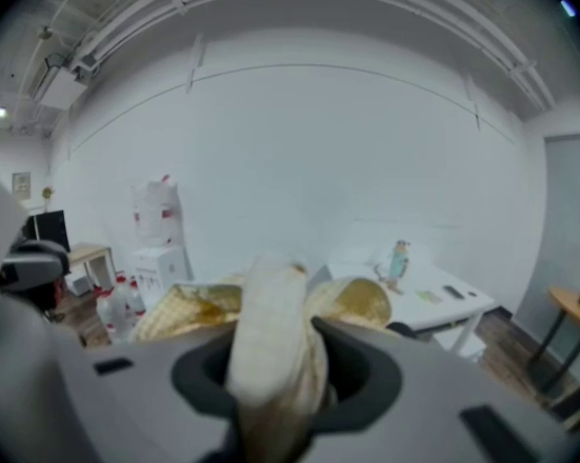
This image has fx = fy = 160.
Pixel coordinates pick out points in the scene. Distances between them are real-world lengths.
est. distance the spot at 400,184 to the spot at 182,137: 63 inches
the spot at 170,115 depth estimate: 37 inches
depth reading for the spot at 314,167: 38 inches
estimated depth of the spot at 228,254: 44 inches
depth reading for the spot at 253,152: 38 inches
